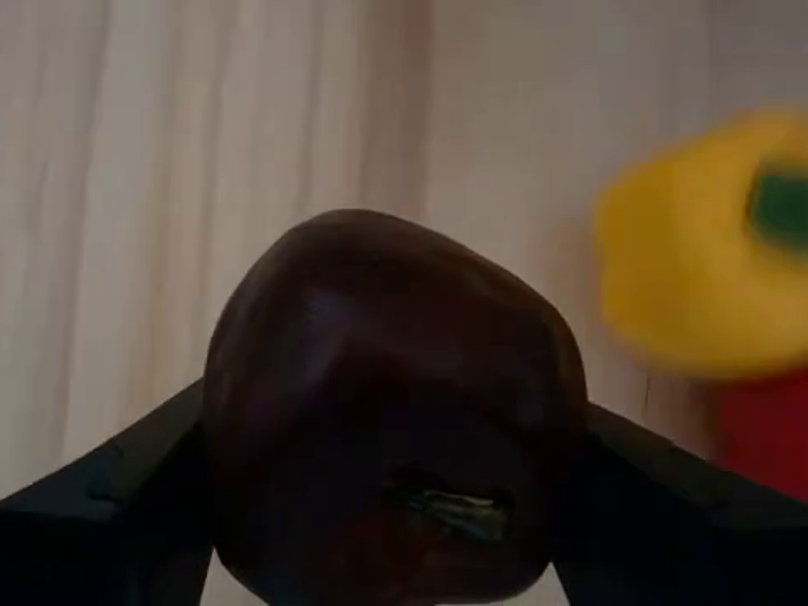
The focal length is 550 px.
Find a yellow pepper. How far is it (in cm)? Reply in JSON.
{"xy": [734, 219], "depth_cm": 13.7}
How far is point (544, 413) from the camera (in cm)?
7.1
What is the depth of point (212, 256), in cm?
22.4
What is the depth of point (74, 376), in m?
0.22
